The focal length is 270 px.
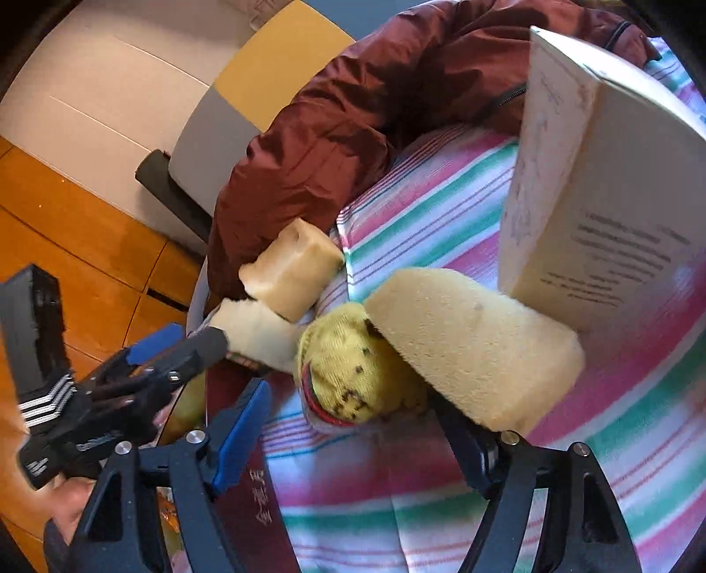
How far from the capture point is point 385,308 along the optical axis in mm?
96

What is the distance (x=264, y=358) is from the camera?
17.8cm

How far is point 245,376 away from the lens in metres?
0.223

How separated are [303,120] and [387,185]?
0.309 feet

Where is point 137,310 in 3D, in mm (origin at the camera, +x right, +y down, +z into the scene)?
(-943, 5, 923)

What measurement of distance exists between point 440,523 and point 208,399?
0.172 metres

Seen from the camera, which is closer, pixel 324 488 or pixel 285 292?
pixel 324 488

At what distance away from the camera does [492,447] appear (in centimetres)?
6.4

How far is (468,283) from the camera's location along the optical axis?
79 mm

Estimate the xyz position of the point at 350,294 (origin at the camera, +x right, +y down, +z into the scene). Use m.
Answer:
(-0.001, -0.010, 0.191)

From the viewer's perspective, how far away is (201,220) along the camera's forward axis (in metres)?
0.938

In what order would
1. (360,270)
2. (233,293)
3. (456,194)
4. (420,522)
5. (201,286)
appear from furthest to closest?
(201,286)
(233,293)
(360,270)
(456,194)
(420,522)

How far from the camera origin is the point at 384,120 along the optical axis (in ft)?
0.679

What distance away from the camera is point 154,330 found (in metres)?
0.957

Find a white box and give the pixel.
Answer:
(595,199)

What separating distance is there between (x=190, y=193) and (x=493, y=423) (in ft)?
3.492

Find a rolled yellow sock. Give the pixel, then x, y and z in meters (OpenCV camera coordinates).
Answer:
[353,375], at (0.000, 0.024, 0.096)

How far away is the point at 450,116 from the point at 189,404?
404 millimetres

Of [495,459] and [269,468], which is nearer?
[495,459]

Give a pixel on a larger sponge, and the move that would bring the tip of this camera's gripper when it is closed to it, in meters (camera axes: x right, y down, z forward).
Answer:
[477, 343], offset (0.033, -0.027, -0.061)
